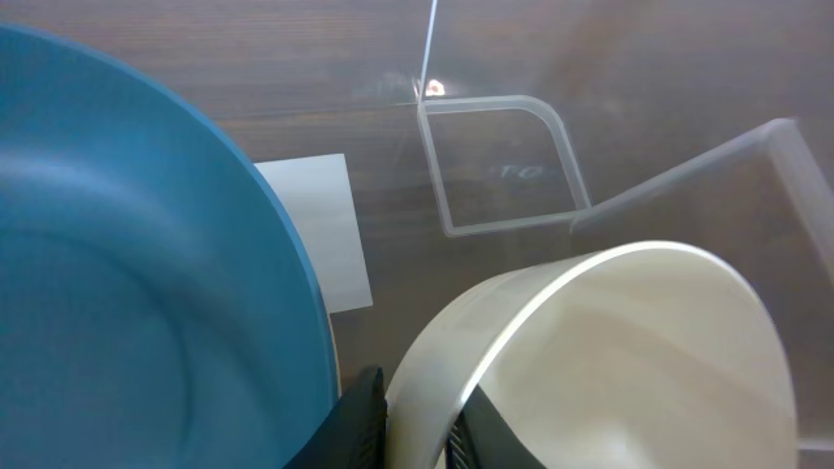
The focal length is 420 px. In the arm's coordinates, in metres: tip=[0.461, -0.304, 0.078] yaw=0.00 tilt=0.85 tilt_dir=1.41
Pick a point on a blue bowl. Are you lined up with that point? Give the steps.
Blue bowl: at (170, 365)
Going straight down, the gripper lands at: (379, 393)
Offset right in the image ≈ -0.071 m
Offset up in the image ≈ 0.007 m
Image right, in the arm's axes = (cos(yaw), sin(yaw)) = (cos(0.00), sin(0.00)) = (1.000, 0.000)
Image up, in the arm's axes = (-sin(yaw), cos(yaw)) = (0.000, 1.000)
Move = offset right · image right + offset up · image up = -0.071 · (1.000, 0.000) + 0.007 · (0.000, 1.000) = (-0.071, 0.007) m
Target = tip + move = (0.461, -0.304) + (-0.071, 0.007) = (0.390, -0.297) m
Length of the move = √((-0.071)² + 0.007²) = 0.071 m
Lined up (within 0.02 m)? 0.071 ≥ 0.02, so no
